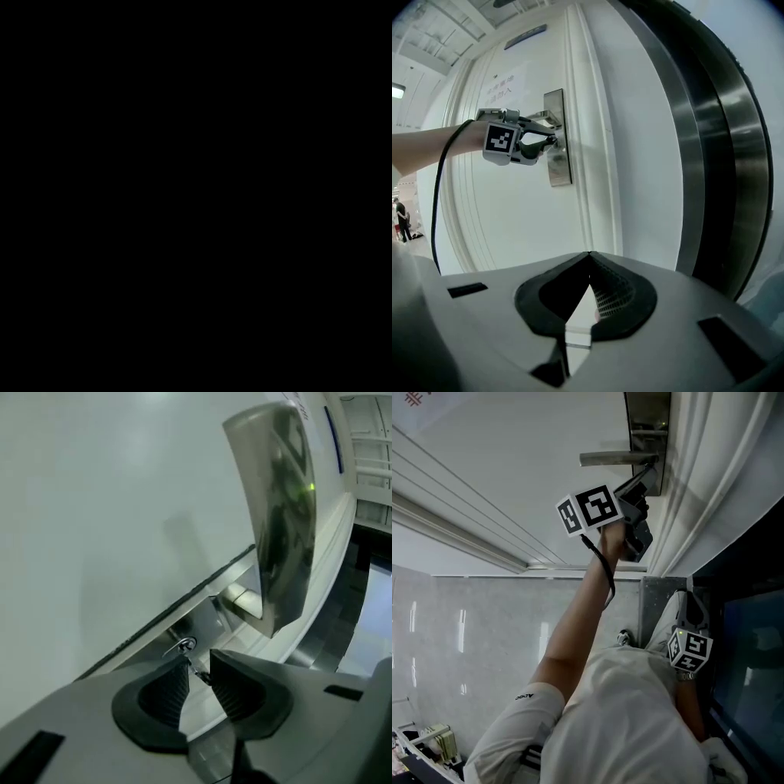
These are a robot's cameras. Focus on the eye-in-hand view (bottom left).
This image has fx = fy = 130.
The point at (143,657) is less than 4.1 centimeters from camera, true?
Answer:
nope
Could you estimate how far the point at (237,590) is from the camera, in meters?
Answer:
0.110 meters
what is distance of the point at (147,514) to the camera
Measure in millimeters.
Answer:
71 millimeters
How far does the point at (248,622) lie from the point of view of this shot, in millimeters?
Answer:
107 millimeters
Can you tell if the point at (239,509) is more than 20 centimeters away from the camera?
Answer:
nope
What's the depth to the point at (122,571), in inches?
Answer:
3.0 inches
